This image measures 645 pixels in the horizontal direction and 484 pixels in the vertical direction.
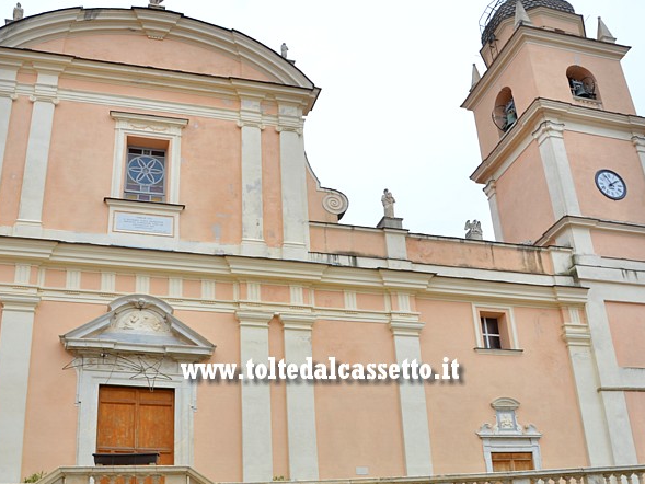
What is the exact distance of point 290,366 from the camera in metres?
13.6

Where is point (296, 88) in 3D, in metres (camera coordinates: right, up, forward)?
(-0.54, 3.17, 15.99)

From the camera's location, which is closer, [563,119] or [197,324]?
[197,324]

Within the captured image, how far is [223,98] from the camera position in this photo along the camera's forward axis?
51.6ft

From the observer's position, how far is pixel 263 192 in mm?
15076

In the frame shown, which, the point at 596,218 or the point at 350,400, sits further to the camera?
the point at 596,218

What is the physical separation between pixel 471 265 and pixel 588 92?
642 cm

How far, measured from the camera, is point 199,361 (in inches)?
517

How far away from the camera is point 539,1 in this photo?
2075 centimetres

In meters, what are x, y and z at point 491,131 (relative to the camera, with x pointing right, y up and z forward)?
(4.44, 2.90, 20.59)

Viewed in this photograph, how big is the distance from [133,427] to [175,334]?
5.50ft

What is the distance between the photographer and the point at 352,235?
15333mm

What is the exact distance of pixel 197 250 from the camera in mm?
14018

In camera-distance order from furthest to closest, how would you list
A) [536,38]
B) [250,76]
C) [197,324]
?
1. [536,38]
2. [250,76]
3. [197,324]

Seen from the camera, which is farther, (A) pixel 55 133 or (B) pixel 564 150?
(B) pixel 564 150

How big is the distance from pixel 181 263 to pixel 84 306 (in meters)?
1.79

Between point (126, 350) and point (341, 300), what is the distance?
4.14m

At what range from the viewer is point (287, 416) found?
13277mm

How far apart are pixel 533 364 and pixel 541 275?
1.95 meters

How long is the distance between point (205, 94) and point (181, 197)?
2432mm

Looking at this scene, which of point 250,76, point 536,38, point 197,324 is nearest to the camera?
point 197,324

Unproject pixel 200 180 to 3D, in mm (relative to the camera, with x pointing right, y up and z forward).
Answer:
(-2321, 1180, 14774)

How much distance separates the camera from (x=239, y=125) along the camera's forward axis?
15563mm
